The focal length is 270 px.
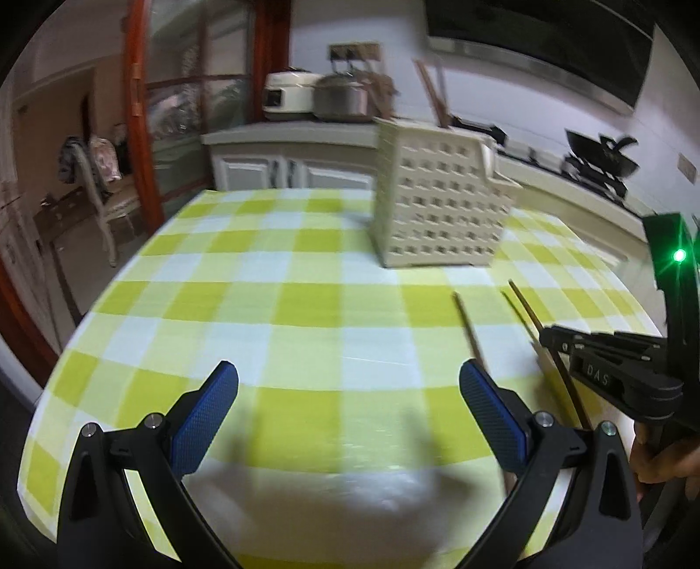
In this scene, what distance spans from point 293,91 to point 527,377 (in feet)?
3.780

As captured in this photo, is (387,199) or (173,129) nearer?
(387,199)

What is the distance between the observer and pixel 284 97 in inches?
34.11

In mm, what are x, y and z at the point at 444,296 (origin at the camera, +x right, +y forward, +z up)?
(94, 255, -9)

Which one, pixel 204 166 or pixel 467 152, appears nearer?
pixel 467 152

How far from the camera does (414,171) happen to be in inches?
8.60

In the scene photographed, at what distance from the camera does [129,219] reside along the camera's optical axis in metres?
2.091

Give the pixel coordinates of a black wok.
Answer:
[601,159]

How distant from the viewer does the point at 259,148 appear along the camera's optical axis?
0.782 m

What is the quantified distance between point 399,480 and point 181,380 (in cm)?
16.6

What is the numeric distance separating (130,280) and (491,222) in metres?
0.433

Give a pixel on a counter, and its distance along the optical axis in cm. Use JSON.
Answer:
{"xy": [280, 130], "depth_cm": 69.4}

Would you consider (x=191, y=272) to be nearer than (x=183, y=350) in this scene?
No

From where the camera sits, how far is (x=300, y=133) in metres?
0.673

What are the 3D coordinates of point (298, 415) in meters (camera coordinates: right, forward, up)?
(-0.032, 0.158, -0.081)

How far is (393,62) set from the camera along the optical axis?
0.882 metres

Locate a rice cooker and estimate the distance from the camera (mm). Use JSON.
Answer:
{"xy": [286, 93], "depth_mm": 856}

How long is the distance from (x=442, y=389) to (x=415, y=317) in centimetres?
7.4

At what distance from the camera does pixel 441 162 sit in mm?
215

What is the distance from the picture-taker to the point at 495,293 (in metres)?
0.261
